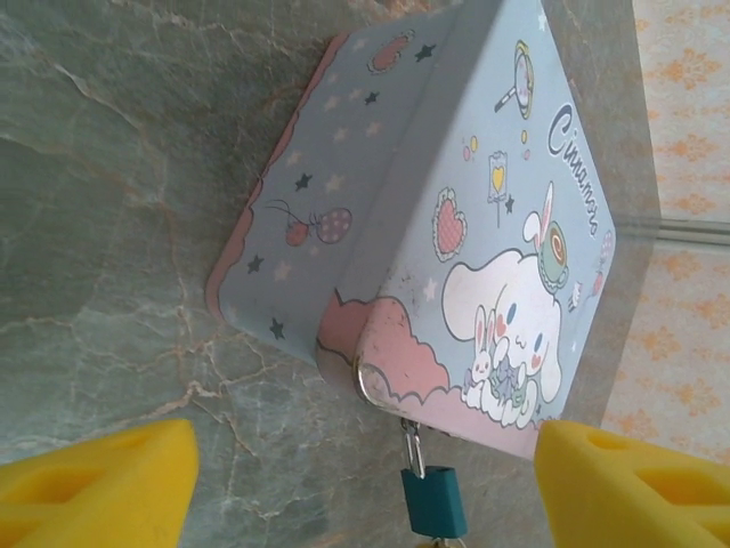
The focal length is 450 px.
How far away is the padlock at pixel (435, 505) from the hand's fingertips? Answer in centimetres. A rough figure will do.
10 centimetres
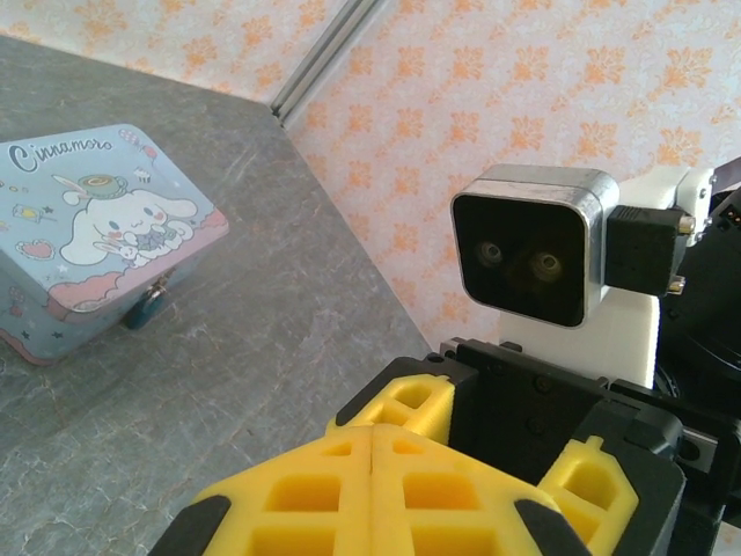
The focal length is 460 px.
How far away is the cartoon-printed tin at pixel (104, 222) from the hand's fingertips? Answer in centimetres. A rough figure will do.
30 centimetres
